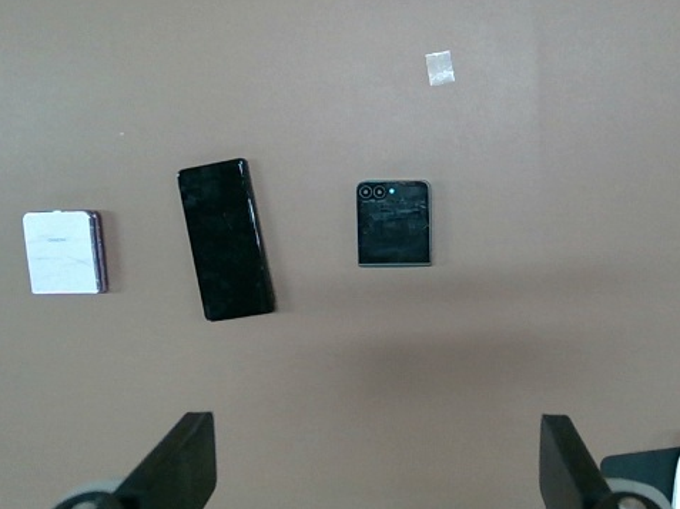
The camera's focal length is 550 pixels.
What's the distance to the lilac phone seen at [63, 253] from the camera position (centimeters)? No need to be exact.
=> 56
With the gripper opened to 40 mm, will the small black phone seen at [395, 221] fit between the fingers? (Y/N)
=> N
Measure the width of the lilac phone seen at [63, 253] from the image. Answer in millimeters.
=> 82
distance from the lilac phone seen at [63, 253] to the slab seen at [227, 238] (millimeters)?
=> 171
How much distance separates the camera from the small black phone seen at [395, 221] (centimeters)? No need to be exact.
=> 54
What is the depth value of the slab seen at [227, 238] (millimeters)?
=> 555
